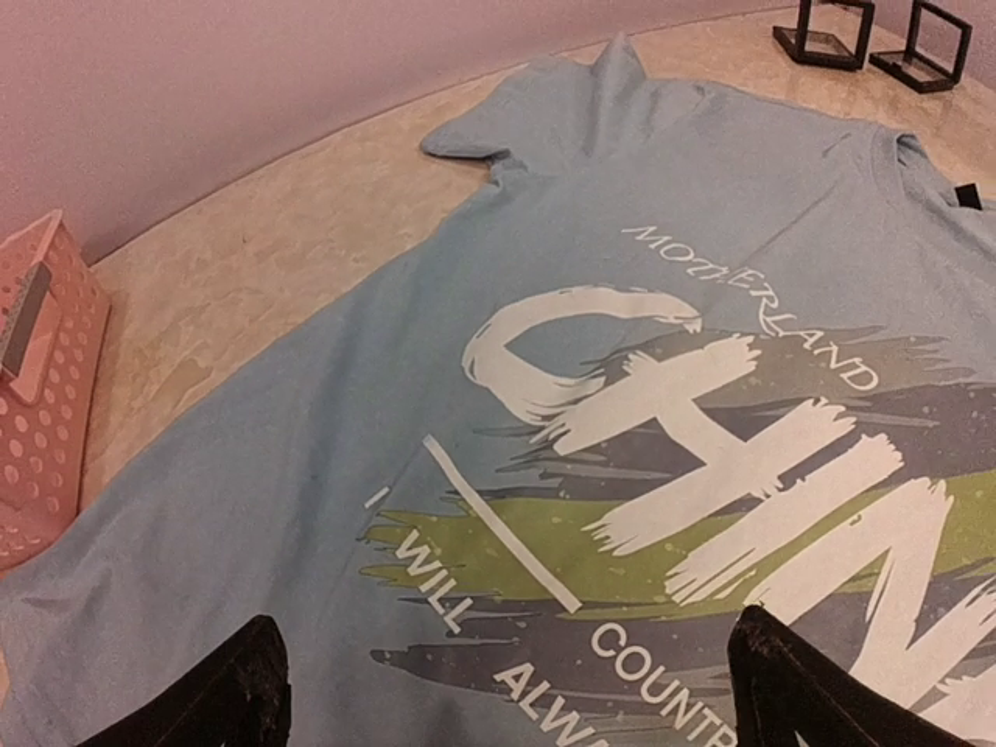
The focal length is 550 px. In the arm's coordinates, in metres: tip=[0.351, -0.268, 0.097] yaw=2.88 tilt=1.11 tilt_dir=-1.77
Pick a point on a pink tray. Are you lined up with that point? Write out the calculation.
Pink tray: at (53, 304)
Spot straight below the gripper: (542, 682)
Error right in the picture ≈ -0.266 m
Error up in the picture ≈ 0.169 m
Picture right, in the arm's axes = (cos(yaw), sin(yaw)) = (cos(2.88), sin(2.88)) = (-0.966, 0.259)
Picture up, in the arm's axes = (-sin(yaw), cos(yaw)) = (-0.259, -0.966)
Move = error right · picture right + error up · picture up = -0.266 · (-0.966, 0.259) + 0.169 · (-0.259, -0.966) = (0.213, -0.232) m
Goal = tip + move = (0.351, -0.268) + (0.213, -0.232) = (0.564, -0.500) m
Distance to move = √(0.213² + (-0.232)²) = 0.315 m
Lined up (within 0.02 m)? 0.315 ≥ 0.02, so no
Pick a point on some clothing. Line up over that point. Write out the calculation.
Clothing: at (673, 385)
Spot straight below the gripper: (542, 682)
Error right in the picture ≈ 0.061 m
Error up in the picture ≈ 0.114 m
Picture right, in the arm's axes = (cos(yaw), sin(yaw)) = (cos(2.88), sin(2.88)) = (-0.966, 0.259)
Picture up, in the arm's axes = (-sin(yaw), cos(yaw)) = (-0.259, -0.966)
Move = error right · picture right + error up · picture up = 0.061 · (-0.966, 0.259) + 0.114 · (-0.259, -0.966) = (-0.088, -0.094) m
Goal = tip + move = (0.351, -0.268) + (-0.088, -0.094) = (0.263, -0.362) m
Distance to move = √((-0.088)² + (-0.094)²) = 0.129 m
Lined up already (within 0.02 m)? 0.129 ≥ 0.02, so no
